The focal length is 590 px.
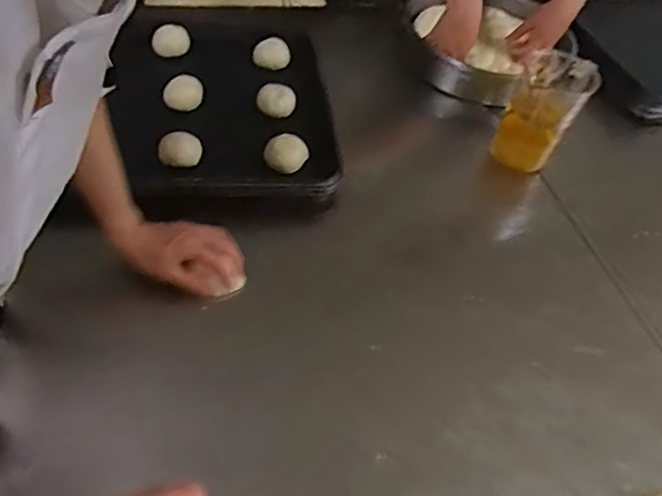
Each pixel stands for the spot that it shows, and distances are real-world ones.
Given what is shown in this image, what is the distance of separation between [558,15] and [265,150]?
59.2 cm

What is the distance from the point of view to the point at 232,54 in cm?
99.1

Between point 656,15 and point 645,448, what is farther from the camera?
point 656,15

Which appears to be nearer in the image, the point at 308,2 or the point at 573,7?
the point at 573,7

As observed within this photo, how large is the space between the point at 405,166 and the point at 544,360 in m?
0.552

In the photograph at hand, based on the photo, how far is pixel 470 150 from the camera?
111.8cm

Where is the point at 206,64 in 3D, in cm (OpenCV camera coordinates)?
(-21.0, -30.9, 98.1)

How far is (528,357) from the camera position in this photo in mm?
743

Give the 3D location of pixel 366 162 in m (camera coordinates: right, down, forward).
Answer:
(0.071, -0.176, 1.217)

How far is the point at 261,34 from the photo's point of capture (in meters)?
1.017

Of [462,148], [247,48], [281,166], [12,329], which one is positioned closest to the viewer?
[12,329]

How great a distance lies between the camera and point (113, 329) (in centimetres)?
71.0

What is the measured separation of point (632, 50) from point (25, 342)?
59.48 inches

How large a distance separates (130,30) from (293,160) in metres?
0.345

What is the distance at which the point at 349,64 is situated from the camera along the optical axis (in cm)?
117.4

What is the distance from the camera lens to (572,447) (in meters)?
0.677

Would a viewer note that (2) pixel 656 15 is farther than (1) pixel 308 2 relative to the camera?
Yes

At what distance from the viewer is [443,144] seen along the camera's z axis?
1136mm

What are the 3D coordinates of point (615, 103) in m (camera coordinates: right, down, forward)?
(0.516, -0.263, 1.102)

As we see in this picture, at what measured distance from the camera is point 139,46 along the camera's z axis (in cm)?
92.9

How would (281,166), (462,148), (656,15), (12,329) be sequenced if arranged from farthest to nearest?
(656,15) > (462,148) > (281,166) > (12,329)

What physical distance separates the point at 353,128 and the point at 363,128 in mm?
21

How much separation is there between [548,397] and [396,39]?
0.764m
